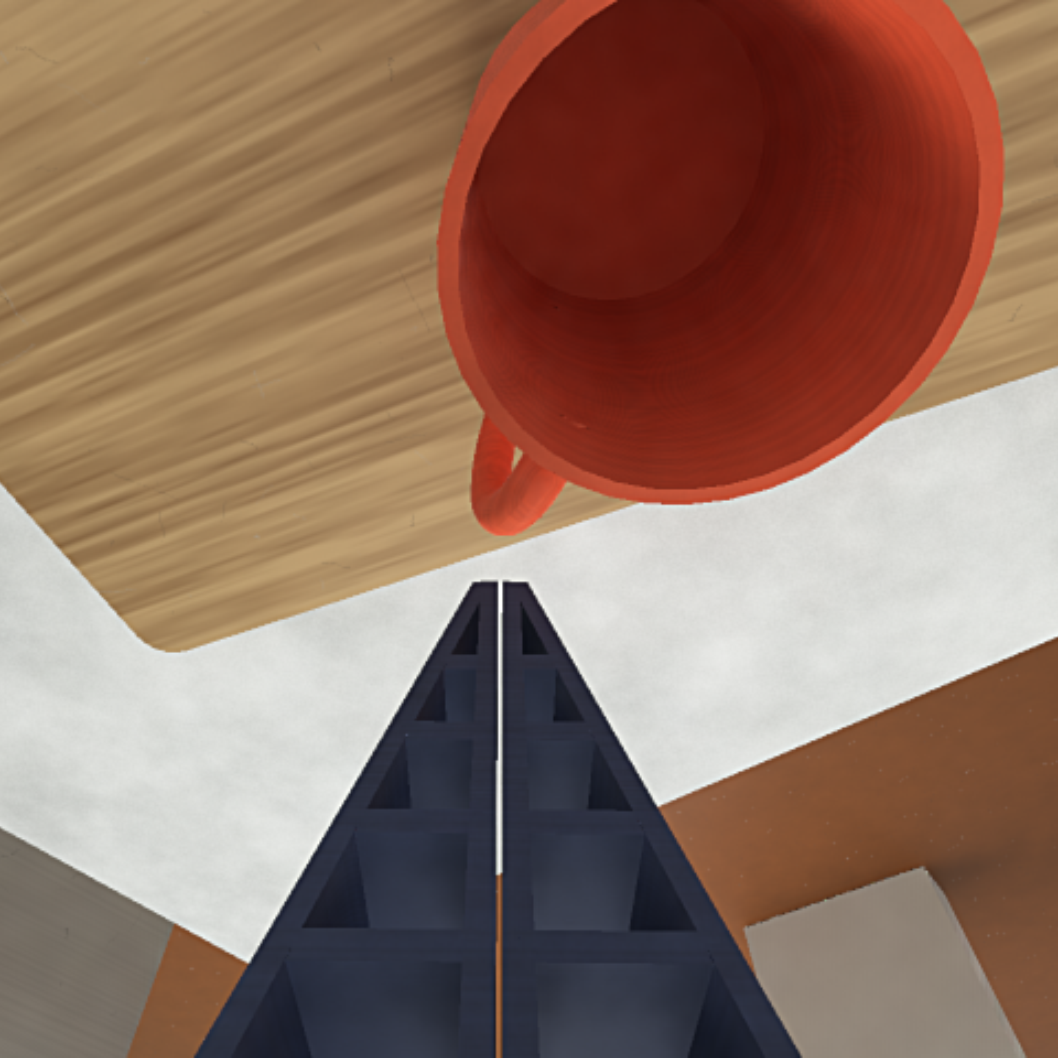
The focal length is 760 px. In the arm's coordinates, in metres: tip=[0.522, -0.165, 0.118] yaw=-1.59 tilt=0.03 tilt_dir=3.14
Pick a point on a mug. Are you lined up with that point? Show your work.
Mug: at (710, 241)
Going straight down, the gripper lands at: (500, 526)
Error right in the picture ≈ 0.055 m
Error up in the picture ≈ 0.046 m
Picture right, in the arm's axes = (cos(yaw), sin(yaw)) = (cos(-1.59), sin(-1.59)) = (-0.019, -1.000)
Picture up, in the arm's axes = (-sin(yaw), cos(yaw)) = (1.000, -0.019)
Move = error right · picture right + error up · picture up = 0.055 · (-0.019, -1.000) + 0.046 · (1.000, -0.019) = (0.045, -0.056) m
New position = tip + move = (0.522, -0.165) + (0.045, -0.056) = (0.567, -0.221) m
Length of the move = √(0.045² + (-0.056)²) = 0.072 m
Lined up (within 0.02 m)? 0.072 ≥ 0.02, so no
